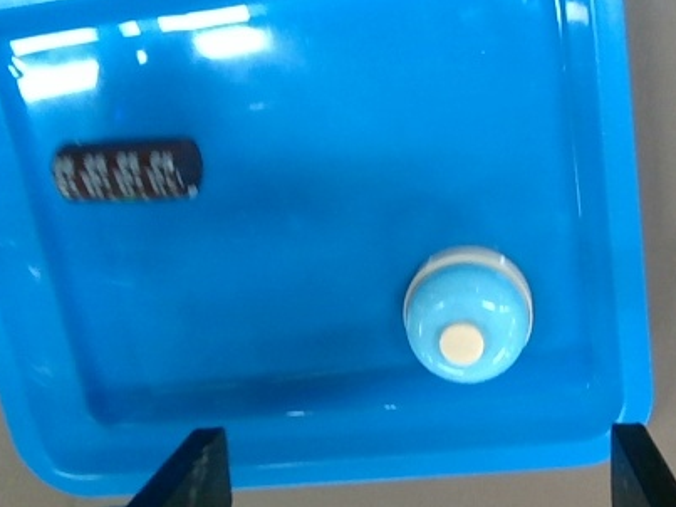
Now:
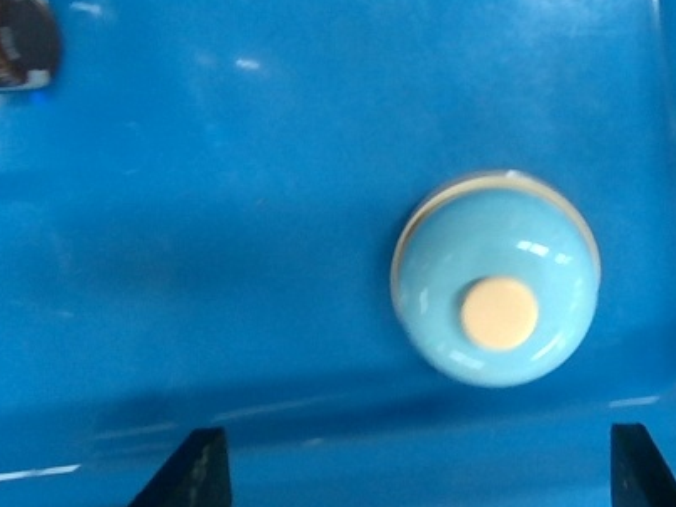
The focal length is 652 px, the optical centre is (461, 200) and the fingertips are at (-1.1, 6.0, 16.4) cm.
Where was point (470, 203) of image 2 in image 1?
[449, 274]
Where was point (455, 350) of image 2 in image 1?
[438, 361]
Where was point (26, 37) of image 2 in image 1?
[187, 172]
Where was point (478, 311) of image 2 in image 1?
[450, 342]
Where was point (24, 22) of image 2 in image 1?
[186, 163]
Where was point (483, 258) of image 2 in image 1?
[454, 309]
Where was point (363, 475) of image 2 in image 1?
[385, 430]
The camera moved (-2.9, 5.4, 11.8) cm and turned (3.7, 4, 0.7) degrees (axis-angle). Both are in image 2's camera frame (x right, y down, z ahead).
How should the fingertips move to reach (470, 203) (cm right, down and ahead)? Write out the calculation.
Same point in image 1: (449, 274)
Lens distortion: small
With the camera's turn undone = (449, 274) rotated by (-3.7, -4, -0.7) degrees = (404, 318)
Disparity in y = 318 − 203 = 115 px
Pixels from centre = 318 − 200 = 118 px
Depth = (focal length × move down − pixels from centre × move ahead) ÷ disparity = (652 × 5.4 − 118 × 11.8) ÷ 115 = (3520.8 − 1392.4) ÷ 115 = 2128.4 ÷ 115 = 18.5 cm
Right of the camera = (x − centre x) × depth ÷ focal length = (470 − 461) × 18.5 ÷ 652 = 0.3 cm
Down from the camera = (y − centre y) × depth ÷ focal length = (203 − 200) × 18.5 ÷ 652 = 0.1 cm
From the fingertips = (right, down, depth) − fingertips = (0.3, 0.1, 18.5) − (-1.1, 6.0, 16.4) = (1.4, -5.9, 2.1) cm
Between the fingers? no
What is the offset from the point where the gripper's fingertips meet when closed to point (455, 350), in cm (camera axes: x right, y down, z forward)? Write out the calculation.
Same point in image 1: (438, 361)
Lens distortion: small
With the camera's turn undone = (438, 361) rotated by (-3.7, -4, -0.7) degrees = (394, 408)
Disparity in x = 394 − 455 = -61 px
Pixels from centre = 394 − 461 = -67 px
Depth = (focal length × move right − pixels from centre × move ahead) ÷ disparity = (652 × (-2.9) − (-67) × 11.8) ÷ (-61) = (-1890.8 − (-790.6)) ÷ (-61) = -1100.2 ÷ (-61) = 18.0 cm
Right of the camera = (x − centre x) × depth ÷ focal length = (455 − 461) × 18.0 ÷ 652 = -0.2 cm
Down from the camera = (y − centre y) × depth ÷ focal length = (350 − 200) × 18.0 ÷ 652 = 4.1 cm
From the fingertips = (right, down, depth) − fingertips = (-0.2, 4.1, 18.0) − (-1.1, 6.0, 16.4) = (0.9, -1.9, 1.6) cm
Between the fingers? no
